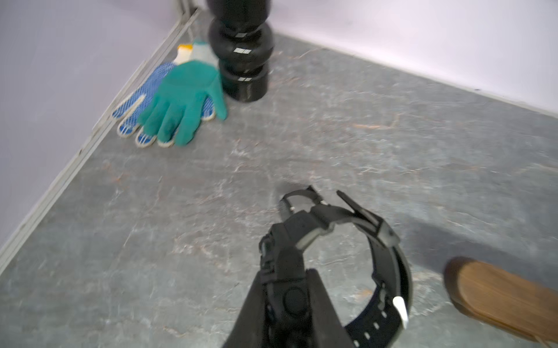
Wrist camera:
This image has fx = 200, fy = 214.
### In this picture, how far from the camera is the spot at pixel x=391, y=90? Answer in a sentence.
From the viewpoint of this photo, the spot at pixel x=391, y=90 is 0.439 m away.

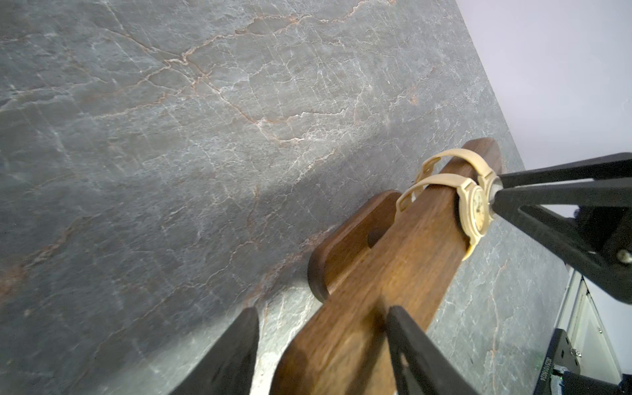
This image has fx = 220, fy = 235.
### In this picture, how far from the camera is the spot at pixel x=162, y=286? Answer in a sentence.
From the viewpoint of this photo, the spot at pixel x=162, y=286 is 0.129 m away.

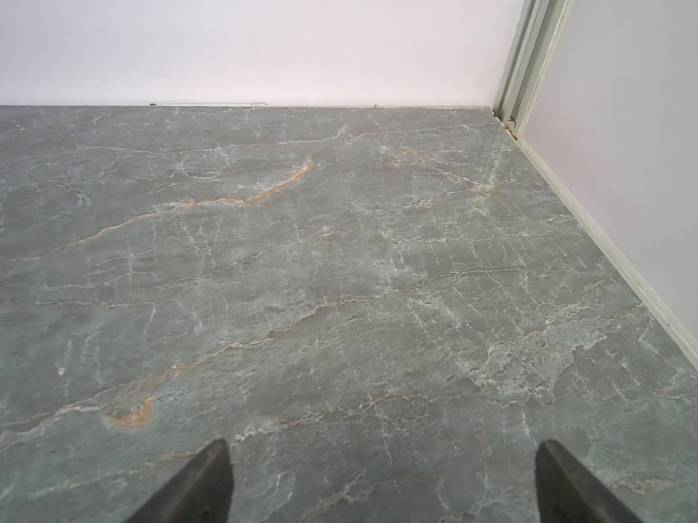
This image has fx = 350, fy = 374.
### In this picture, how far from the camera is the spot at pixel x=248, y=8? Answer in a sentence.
From the viewpoint of this photo, the spot at pixel x=248, y=8 is 0.352 m away.

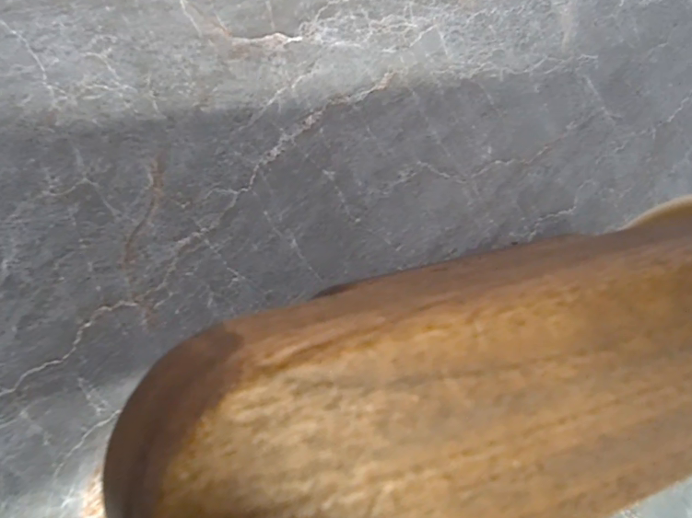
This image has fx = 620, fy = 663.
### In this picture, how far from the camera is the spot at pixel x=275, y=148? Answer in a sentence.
From the viewpoint of this photo, the spot at pixel x=275, y=148 is 0.190 m away.

